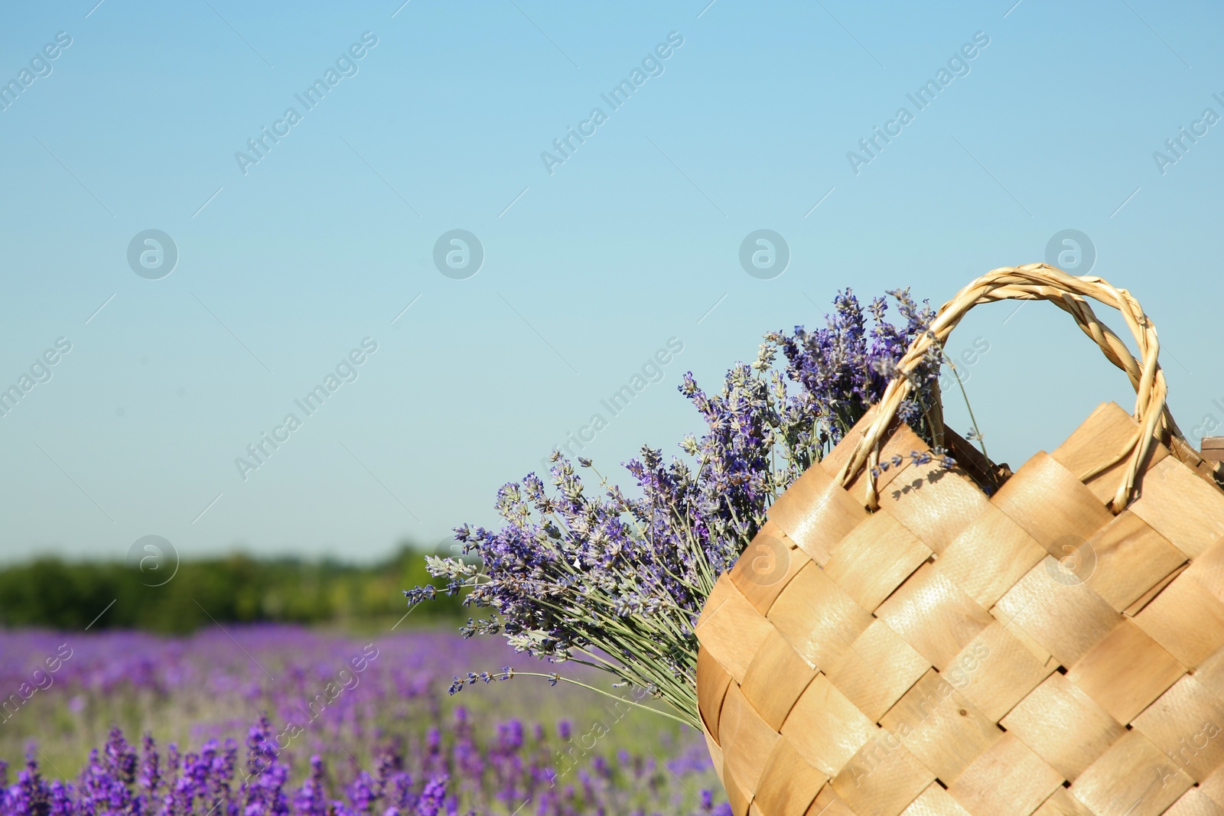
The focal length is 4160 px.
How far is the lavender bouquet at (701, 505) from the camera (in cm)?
244.9
